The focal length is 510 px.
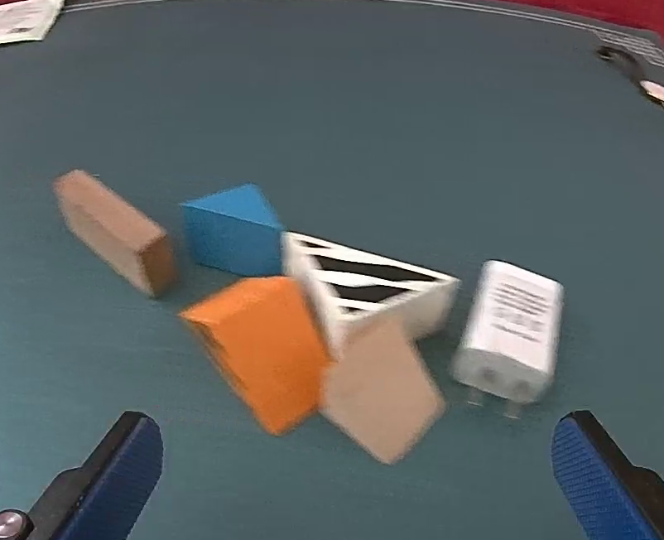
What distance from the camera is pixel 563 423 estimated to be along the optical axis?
104 millimetres

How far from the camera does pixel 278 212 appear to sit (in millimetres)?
223

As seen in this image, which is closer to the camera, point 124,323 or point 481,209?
point 124,323

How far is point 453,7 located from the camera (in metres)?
0.416

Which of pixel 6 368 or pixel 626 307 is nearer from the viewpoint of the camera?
pixel 6 368

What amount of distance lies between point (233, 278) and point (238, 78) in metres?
0.164

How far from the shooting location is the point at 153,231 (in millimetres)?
172

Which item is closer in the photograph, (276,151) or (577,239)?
(577,239)

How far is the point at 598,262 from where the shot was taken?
216 millimetres

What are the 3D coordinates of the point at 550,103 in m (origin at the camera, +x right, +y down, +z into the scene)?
(0.147, -0.113, 0.312)

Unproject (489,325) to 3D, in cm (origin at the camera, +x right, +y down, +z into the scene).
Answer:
(5.1, 1.8, 16.1)

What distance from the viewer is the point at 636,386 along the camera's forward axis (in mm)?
172

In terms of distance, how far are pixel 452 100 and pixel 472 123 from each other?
0.027 metres

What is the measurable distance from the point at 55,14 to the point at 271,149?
0.300 metres

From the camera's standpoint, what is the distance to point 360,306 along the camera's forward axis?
0.153 meters

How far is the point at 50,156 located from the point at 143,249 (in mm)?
127

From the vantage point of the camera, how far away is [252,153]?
250 millimetres

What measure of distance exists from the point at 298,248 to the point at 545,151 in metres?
0.181

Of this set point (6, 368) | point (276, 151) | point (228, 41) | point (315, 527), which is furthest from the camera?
point (228, 41)

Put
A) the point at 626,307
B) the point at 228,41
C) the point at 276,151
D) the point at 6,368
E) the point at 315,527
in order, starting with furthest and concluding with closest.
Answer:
1. the point at 228,41
2. the point at 276,151
3. the point at 626,307
4. the point at 6,368
5. the point at 315,527

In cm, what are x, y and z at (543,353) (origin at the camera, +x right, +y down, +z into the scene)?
(6.9, 2.7, 15.6)

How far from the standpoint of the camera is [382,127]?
10.73 inches

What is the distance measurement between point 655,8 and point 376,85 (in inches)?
16.30
